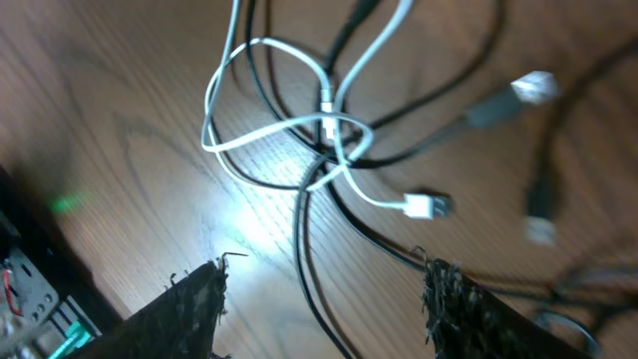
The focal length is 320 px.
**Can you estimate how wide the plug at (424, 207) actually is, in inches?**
0.6 inches

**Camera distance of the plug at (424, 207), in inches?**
8.0 inches

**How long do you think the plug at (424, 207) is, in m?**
0.029 metres

